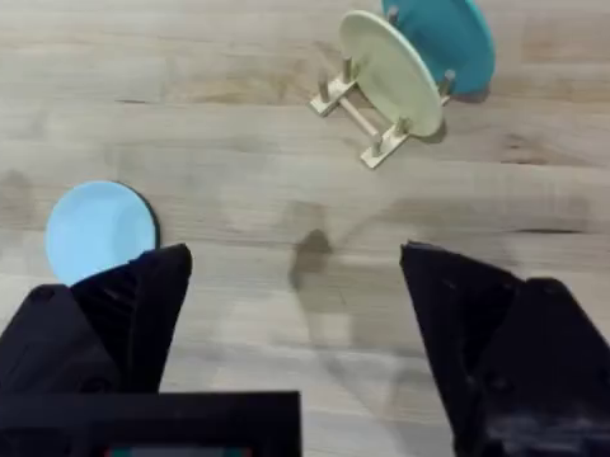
What's the z-distance of pixel <118, 194> from the camera?
Pixel <118, 194> sits about 45.0cm away.
What's the z-distance of pixel <406, 182> from the camera?
Pixel <406, 182> sits about 42.7cm away.
What's the z-distance of pixel <360, 99> from the camera?
Pixel <360, 99> sits about 42.7cm away.
What's the z-distance of pixel <430, 26> from the camera?
Pixel <430, 26> sits about 35.6cm away.
What's the z-distance of pixel <389, 410> from the camera?
Pixel <389, 410> sits about 42.5cm away.
